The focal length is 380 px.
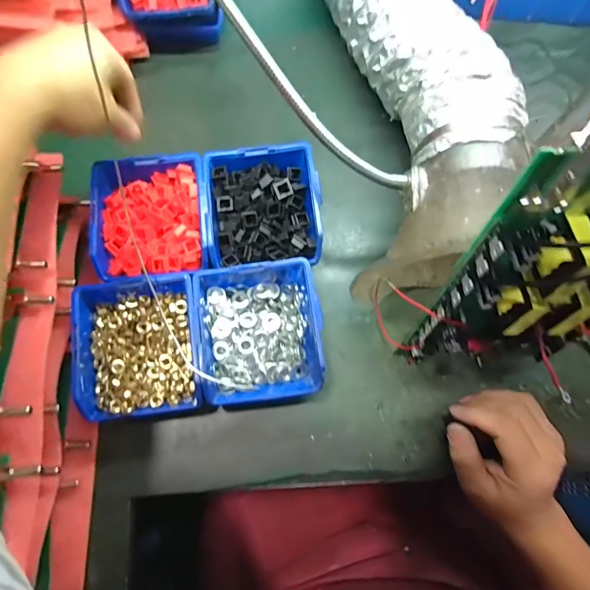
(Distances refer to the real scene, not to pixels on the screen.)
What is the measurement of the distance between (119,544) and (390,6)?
0.639 metres

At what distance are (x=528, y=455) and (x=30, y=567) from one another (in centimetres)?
42.2

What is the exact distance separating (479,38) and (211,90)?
0.324m

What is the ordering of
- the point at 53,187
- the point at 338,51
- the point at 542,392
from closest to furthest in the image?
the point at 53,187 → the point at 542,392 → the point at 338,51

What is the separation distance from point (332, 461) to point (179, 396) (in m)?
0.173

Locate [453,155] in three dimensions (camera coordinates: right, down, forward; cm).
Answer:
(14.2, -12.5, 37.8)

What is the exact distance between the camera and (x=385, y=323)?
44.5 centimetres

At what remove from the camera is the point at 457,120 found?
38.9cm

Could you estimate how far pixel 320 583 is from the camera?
0.464 meters

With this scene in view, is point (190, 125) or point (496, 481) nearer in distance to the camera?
point (496, 481)

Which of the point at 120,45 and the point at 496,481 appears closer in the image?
the point at 496,481

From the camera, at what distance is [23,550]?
0.271 meters

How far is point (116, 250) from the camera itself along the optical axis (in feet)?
1.299

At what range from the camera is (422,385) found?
0.423 meters

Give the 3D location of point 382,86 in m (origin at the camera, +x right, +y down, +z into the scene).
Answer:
(0.098, -0.239, 0.481)

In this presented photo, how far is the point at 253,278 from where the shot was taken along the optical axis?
41.7 centimetres

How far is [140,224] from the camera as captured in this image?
1.363 ft

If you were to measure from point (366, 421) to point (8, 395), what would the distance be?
34.4 centimetres

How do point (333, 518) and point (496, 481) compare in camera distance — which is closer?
point (496, 481)

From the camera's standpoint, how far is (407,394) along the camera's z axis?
419 millimetres

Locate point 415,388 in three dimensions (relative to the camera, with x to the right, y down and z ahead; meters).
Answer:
(0.130, 0.105, 0.421)

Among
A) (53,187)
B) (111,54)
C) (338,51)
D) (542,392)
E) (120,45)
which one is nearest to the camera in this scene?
(111,54)

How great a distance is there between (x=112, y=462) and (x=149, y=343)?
133mm
